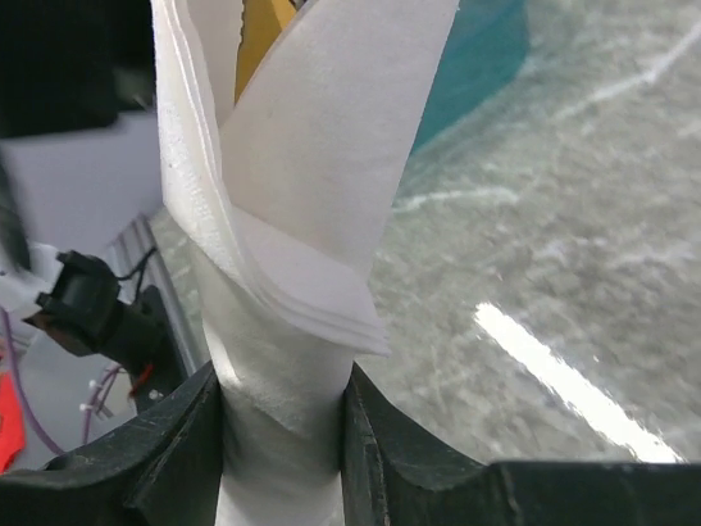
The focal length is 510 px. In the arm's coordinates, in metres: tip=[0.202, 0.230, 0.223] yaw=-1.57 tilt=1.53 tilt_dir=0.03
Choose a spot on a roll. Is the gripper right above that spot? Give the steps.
Roll: at (291, 257)
Spot straight below the gripper: (512, 521)
Offset right in the image ≈ 0.035 m (as if seen from straight overhead; perspective puts the point's pixel left of the landing spot)
Offset up in the image ≈ -0.006 m (as if seen from straight overhead; perspective puts the point's pixel above the landing spot)
Image right, in the arm's axes = (cos(yaw), sin(yaw)) = (cos(-1.57), sin(-1.57)) = (0.001, -1.000)
Image up, in the arm's axes = (-sin(yaw), cos(yaw)) = (1.000, 0.001)
Move = offset right · image right + offset up · image up = 0.035 · (0.001, -1.000) + (-0.006) · (1.000, 0.001) = (-0.006, -0.035) m
New position = tip + move = (0.202, 0.230) + (-0.006, -0.035) = (0.196, 0.195) m
Length of the move = √((-0.006)² + (-0.035)²) = 0.036 m
Lined up (within 0.02 m)? 0.036 ≥ 0.02, so no
